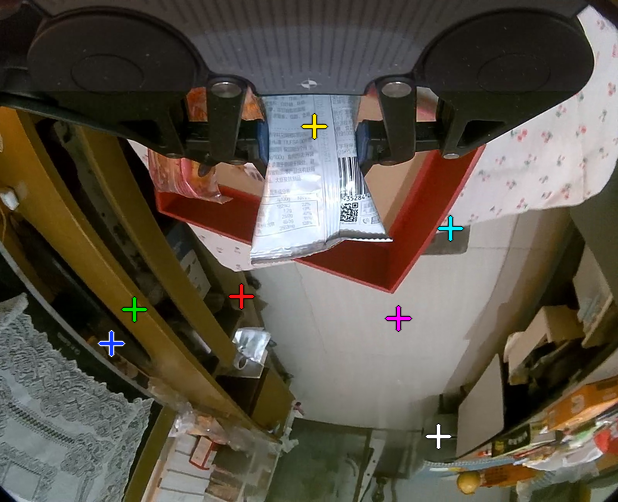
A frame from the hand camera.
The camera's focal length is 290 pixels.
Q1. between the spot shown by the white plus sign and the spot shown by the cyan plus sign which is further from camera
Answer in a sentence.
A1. Seen from the camera, of the spot shown by the white plus sign and the spot shown by the cyan plus sign the further one is the spot shown by the white plus sign.

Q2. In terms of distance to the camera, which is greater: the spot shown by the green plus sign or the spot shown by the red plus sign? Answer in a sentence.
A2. Measured from the camera, the farther of the spot shown by the green plus sign and the spot shown by the red plus sign is the spot shown by the red plus sign.

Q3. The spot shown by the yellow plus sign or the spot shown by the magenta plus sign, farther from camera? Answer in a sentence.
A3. Checking the spot shown by the yellow plus sign against the spot shown by the magenta plus sign, the farther from the camera turns out to be the spot shown by the magenta plus sign.

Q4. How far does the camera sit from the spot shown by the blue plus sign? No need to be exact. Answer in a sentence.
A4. The distance from the camera to the spot shown by the blue plus sign comes out to 63 cm.

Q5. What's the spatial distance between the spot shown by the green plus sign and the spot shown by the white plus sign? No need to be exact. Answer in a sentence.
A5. The distance separating the spot shown by the green plus sign and the spot shown by the white plus sign is roughly 140 cm.

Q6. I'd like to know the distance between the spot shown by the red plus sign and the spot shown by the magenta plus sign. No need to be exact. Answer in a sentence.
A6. distance from the spot shown by the red plus sign to the spot shown by the magenta plus sign is roughly 51 cm

